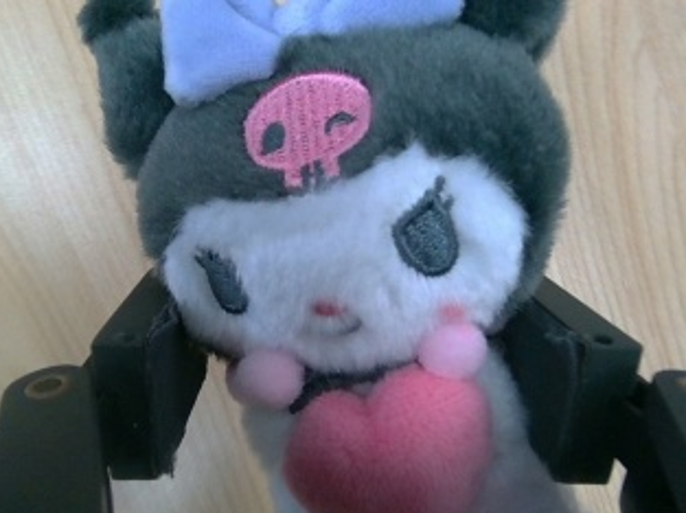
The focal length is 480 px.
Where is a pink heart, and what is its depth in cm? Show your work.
Location: (389, 448)
Edges: (288, 446), (489, 446)
Span in the image = 489 - 288 = 201 px
Real span ≈ 3.0 cm
Depth = focal length * real span / span in the image = 480 * 3.0 / 201 = 7.2 cm
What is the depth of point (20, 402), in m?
0.064
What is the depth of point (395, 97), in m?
0.062
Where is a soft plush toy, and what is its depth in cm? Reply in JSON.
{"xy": [334, 128], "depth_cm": 6.3}
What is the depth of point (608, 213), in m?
0.154
